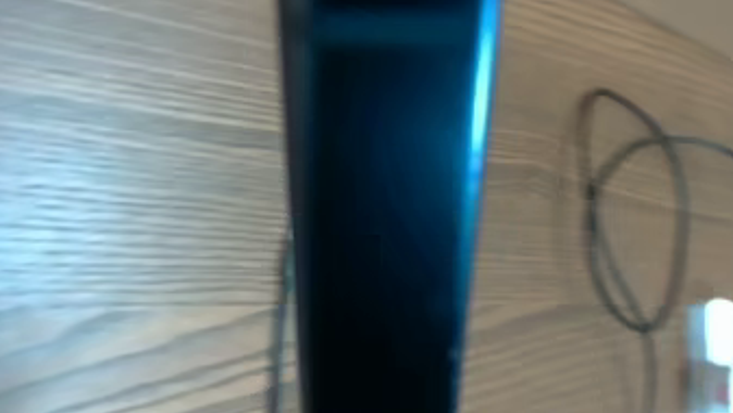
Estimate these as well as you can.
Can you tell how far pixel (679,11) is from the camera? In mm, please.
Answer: Pixel (679,11) sits about 627 millimeters away.
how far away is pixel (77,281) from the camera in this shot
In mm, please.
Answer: 306 millimeters.
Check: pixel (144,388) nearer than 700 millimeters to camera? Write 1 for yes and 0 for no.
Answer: 1
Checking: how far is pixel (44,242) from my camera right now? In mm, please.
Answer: Roughly 299 millimeters from the viewpoint.
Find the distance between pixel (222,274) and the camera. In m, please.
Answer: Roughly 0.350 meters.
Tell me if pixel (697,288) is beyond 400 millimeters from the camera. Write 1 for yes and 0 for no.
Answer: 1
